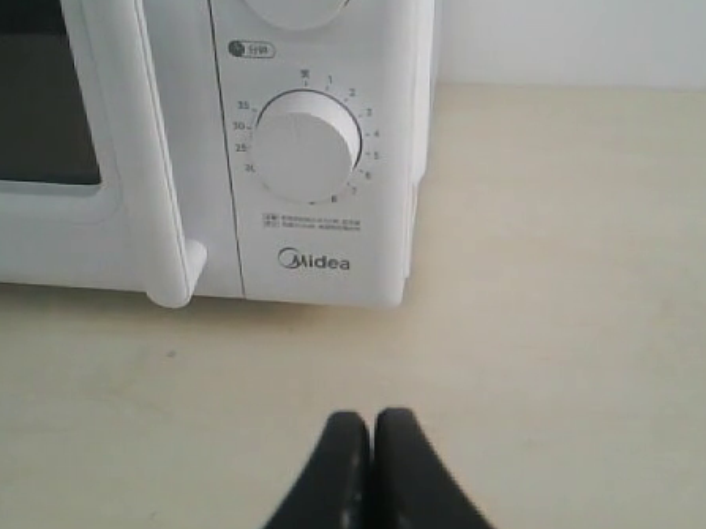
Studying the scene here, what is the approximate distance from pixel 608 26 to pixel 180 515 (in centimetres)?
50.3

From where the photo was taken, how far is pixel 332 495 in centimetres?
9.0

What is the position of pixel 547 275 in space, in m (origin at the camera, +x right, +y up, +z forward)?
(0.110, -0.006, 0.437)

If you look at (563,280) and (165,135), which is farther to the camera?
(563,280)

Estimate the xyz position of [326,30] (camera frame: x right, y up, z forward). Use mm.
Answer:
(-10, 91, 303)

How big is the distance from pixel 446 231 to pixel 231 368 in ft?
0.549

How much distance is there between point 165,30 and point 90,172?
0.302 feet

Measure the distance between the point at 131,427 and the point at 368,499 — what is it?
0.278 metres

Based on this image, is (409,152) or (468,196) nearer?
(409,152)

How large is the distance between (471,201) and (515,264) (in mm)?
73

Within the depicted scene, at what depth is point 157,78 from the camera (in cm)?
32.9

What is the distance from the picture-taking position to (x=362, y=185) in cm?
34.2

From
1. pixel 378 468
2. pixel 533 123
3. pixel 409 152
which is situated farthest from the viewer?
pixel 533 123

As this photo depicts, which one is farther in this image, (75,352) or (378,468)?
(75,352)

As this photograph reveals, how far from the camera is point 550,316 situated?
40.9 centimetres

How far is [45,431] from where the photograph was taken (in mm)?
350

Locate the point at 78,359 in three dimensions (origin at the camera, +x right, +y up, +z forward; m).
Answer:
(-0.135, -0.046, 0.388)

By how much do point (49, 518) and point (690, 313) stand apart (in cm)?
32.0

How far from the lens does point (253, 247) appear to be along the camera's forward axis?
1.222ft

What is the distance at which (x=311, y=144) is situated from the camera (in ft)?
1.043

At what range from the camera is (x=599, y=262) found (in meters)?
0.448

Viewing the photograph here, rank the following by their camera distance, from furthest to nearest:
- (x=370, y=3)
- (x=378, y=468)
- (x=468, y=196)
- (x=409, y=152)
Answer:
(x=468, y=196) → (x=409, y=152) → (x=370, y=3) → (x=378, y=468)

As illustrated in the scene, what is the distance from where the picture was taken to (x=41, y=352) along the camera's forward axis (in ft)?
1.288
